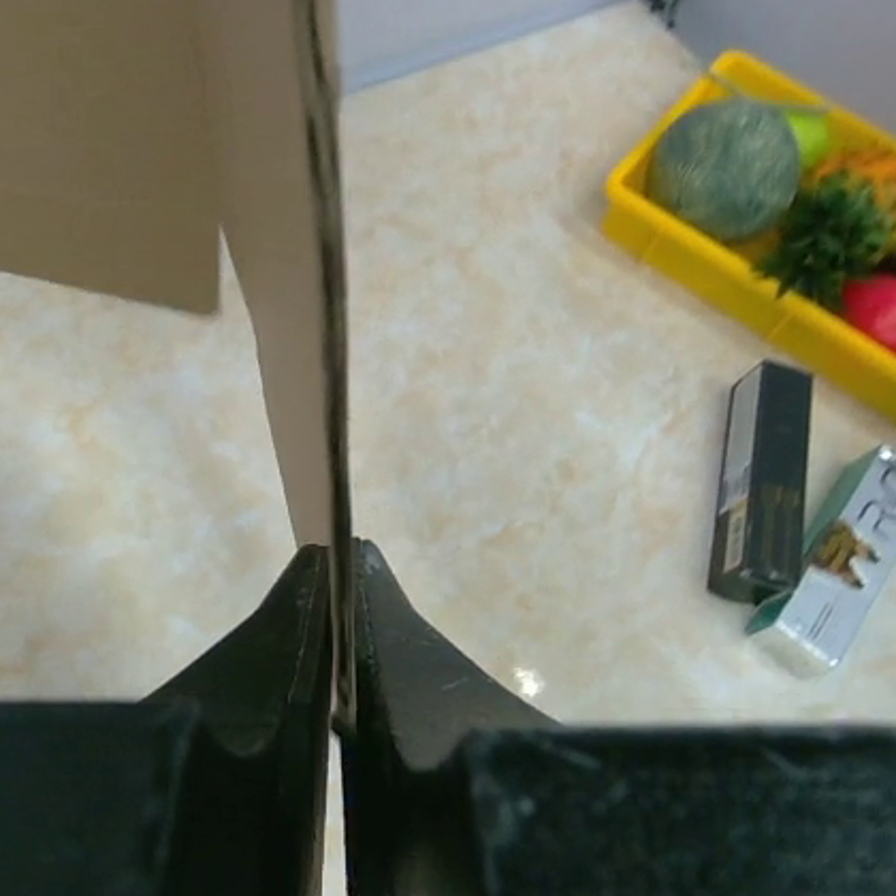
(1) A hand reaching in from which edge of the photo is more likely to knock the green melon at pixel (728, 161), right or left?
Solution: right
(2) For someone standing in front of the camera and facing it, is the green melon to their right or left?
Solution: left
